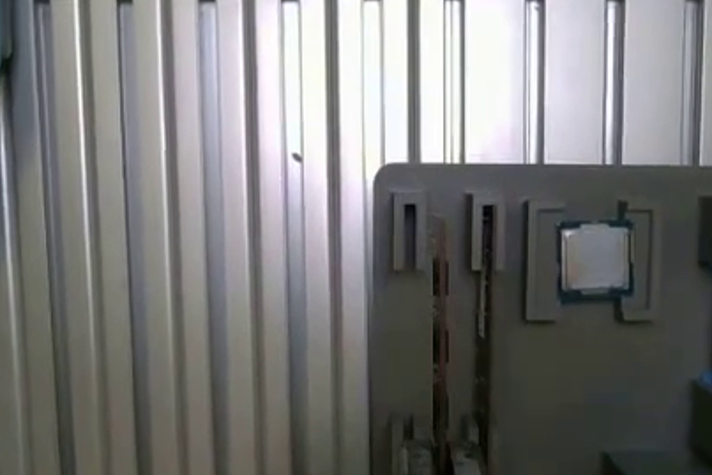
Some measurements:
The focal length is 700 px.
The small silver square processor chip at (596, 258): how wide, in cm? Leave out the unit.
3
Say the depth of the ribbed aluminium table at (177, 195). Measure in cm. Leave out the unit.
34
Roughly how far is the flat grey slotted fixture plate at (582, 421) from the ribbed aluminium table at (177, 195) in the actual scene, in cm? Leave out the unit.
23
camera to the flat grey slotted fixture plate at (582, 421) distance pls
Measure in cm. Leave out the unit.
35
